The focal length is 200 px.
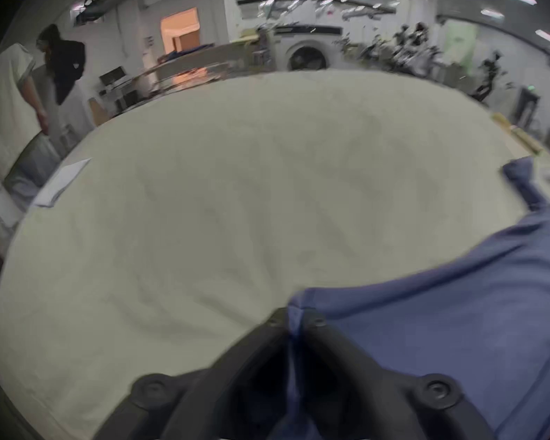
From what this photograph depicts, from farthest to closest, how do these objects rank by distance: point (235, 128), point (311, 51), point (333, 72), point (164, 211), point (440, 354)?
point (311, 51), point (333, 72), point (235, 128), point (164, 211), point (440, 354)

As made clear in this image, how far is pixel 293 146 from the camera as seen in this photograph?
239mm

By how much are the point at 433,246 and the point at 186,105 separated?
595 mm

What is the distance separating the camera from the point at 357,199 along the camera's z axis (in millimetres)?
176

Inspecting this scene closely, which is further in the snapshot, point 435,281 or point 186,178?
point 186,178

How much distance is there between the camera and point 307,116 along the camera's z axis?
298 mm

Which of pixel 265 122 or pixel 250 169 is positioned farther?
pixel 265 122

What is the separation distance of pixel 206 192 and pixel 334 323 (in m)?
0.171

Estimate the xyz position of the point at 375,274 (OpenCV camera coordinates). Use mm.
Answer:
(74, 40, 130)

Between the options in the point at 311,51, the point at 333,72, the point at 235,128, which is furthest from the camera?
the point at 311,51

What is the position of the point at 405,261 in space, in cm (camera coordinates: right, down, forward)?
(10.3, 3.3, 13.2)

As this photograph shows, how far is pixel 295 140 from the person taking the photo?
24.9 cm

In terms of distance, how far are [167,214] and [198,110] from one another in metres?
0.322

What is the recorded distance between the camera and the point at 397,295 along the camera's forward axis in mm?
132

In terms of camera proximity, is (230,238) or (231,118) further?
(231,118)

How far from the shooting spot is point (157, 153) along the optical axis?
276mm

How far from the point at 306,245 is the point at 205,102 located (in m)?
0.473

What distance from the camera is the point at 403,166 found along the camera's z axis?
203mm

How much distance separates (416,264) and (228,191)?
0.611 feet

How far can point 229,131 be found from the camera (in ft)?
0.939

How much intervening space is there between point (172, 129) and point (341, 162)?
33.3 cm

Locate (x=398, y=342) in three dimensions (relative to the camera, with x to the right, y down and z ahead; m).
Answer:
(0.095, 0.097, 0.114)

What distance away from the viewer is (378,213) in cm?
16.3
